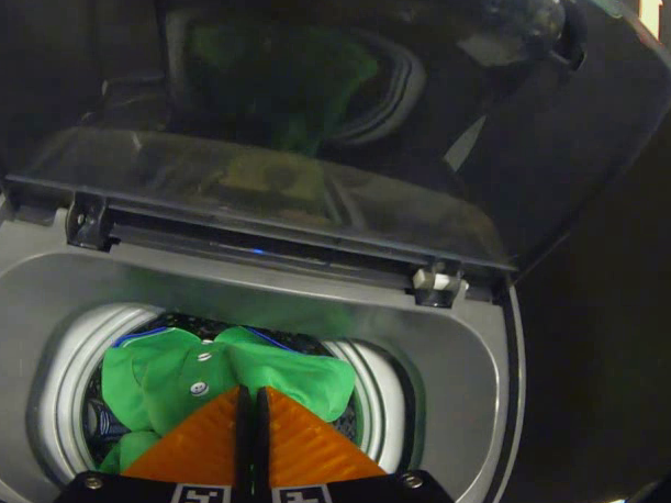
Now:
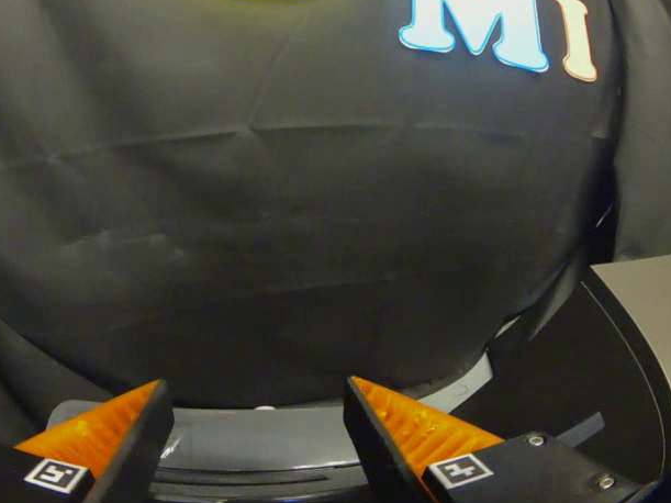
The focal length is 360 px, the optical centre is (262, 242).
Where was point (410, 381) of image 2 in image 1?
hidden
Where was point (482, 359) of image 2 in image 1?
hidden
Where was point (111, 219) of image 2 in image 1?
hidden
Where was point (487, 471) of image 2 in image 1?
on the gripper
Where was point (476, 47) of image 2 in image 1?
out of view
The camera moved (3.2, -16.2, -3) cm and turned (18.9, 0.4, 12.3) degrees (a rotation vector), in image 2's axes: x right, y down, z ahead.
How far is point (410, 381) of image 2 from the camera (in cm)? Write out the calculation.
Match in image 1: hidden, so can't triangulate
Depth by eye: about 106.9 cm
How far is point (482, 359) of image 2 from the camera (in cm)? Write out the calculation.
Match in image 1: hidden, so can't triangulate
Depth by eye: about 116.7 cm
